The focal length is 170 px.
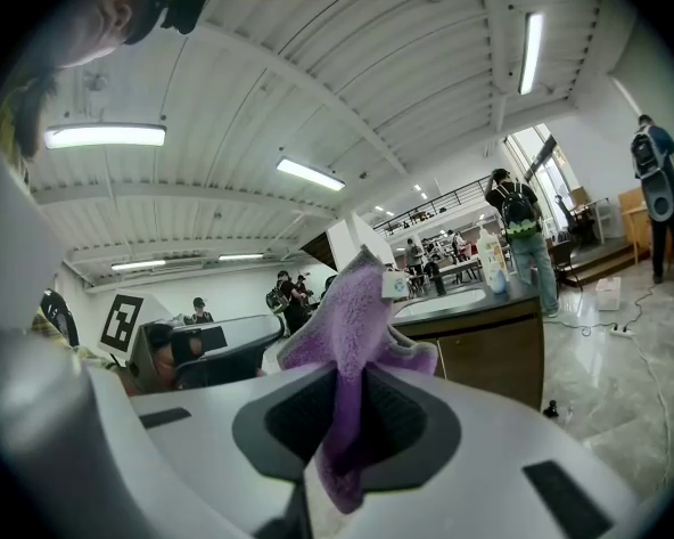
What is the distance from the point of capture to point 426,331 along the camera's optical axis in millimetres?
595

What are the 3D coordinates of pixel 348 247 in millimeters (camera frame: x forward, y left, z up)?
(4311, -299, 548)

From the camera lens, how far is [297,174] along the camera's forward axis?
213.2 centimetres

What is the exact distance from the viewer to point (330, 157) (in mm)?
2416

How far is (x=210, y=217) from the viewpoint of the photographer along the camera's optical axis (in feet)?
9.125

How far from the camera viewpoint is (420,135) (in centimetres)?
215.8

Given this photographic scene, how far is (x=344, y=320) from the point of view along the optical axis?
0.103 meters

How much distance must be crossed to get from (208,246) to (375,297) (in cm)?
449.0

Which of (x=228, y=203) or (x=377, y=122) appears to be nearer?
(x=377, y=122)

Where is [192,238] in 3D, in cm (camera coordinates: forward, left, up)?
(316.9, 314.7, 69.7)

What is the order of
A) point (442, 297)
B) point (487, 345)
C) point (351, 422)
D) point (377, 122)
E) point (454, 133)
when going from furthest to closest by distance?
point (454, 133) → point (377, 122) → point (442, 297) → point (487, 345) → point (351, 422)

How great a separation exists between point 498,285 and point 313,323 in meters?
0.742

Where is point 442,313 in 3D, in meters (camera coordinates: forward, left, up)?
(0.564, -0.394, -0.165)

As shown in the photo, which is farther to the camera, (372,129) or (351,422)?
(372,129)

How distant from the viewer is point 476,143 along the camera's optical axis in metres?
2.074

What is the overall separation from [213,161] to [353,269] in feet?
8.681

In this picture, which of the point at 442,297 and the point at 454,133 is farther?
the point at 454,133

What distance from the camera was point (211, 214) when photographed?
2734 millimetres

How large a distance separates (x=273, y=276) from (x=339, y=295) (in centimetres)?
593.5

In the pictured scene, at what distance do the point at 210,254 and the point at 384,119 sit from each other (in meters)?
4.705

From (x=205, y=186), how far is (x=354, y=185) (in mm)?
2640

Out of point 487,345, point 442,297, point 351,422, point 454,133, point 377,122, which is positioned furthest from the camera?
point 454,133

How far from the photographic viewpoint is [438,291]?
0.890 meters
